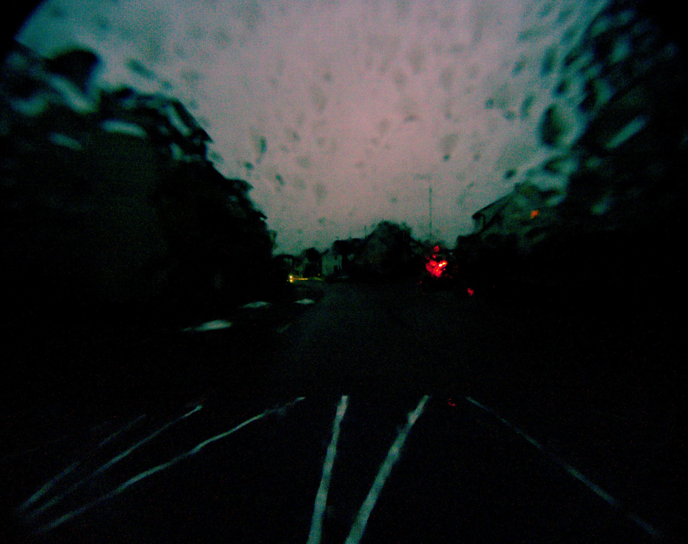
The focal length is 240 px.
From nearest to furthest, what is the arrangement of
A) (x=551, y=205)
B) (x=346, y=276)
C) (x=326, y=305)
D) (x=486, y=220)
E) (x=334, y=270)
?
(x=326, y=305), (x=551, y=205), (x=486, y=220), (x=346, y=276), (x=334, y=270)

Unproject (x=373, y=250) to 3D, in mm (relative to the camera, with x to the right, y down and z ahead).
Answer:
(4372, -3743, 37577)

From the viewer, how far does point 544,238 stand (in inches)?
575

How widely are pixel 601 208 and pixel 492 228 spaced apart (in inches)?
676

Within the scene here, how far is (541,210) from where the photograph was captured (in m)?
22.8

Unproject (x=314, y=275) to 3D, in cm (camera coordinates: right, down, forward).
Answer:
(-872, 19, 6950)

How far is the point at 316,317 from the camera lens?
31.1 ft

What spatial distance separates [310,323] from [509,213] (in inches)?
956

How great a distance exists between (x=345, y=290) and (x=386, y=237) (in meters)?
18.7

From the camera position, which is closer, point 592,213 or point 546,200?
point 592,213

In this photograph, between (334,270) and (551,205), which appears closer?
(551,205)

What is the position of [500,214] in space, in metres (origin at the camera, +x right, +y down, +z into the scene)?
(15.30, -5.87, 23.78)

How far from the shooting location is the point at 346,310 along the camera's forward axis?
1051 cm

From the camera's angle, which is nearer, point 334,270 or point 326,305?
point 326,305

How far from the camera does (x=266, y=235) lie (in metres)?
28.0

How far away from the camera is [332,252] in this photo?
54.4 m

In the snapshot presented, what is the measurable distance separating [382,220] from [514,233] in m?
17.2

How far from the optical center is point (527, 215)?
23.1 m

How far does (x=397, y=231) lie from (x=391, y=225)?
4.24ft

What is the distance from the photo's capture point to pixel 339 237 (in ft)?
150

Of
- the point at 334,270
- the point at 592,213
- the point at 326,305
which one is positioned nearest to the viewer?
the point at 592,213

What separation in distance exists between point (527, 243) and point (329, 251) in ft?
127

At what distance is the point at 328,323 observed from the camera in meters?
8.27
